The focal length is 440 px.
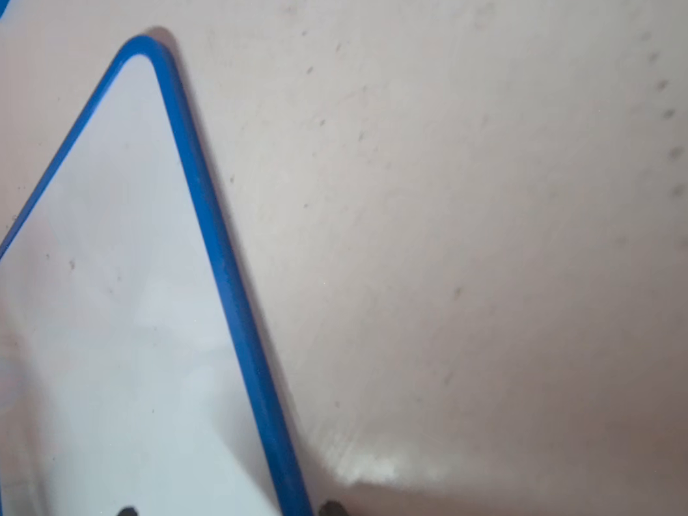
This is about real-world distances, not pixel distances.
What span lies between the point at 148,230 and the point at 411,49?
0.093 metres

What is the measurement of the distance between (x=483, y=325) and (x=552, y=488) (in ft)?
0.087

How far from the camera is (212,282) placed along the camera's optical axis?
0.122 meters

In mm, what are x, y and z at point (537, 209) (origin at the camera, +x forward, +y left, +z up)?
(82, -30, 7)

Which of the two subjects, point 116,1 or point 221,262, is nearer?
point 221,262

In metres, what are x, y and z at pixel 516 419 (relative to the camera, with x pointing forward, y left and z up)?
(0.084, -0.028, -0.026)

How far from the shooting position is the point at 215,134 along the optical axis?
0.401ft

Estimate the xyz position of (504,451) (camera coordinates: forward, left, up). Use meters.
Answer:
(0.085, -0.027, -0.032)

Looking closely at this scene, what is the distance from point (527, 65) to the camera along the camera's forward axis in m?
0.084

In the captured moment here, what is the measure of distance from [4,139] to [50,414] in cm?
15.4

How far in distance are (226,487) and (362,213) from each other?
0.081 m

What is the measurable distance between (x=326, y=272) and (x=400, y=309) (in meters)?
0.019

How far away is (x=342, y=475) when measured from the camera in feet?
0.331

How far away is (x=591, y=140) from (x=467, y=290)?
1.11 inches

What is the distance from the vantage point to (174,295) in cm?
13.0

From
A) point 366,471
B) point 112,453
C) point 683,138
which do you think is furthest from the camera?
point 112,453

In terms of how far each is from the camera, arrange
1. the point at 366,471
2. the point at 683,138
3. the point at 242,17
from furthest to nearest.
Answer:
the point at 242,17
the point at 366,471
the point at 683,138

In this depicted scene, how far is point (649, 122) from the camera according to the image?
0.250ft

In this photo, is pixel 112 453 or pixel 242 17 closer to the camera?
pixel 242 17

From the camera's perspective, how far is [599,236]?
0.078 metres

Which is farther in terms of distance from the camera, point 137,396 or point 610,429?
point 137,396

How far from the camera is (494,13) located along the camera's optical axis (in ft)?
0.285

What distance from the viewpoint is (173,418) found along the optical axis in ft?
0.425
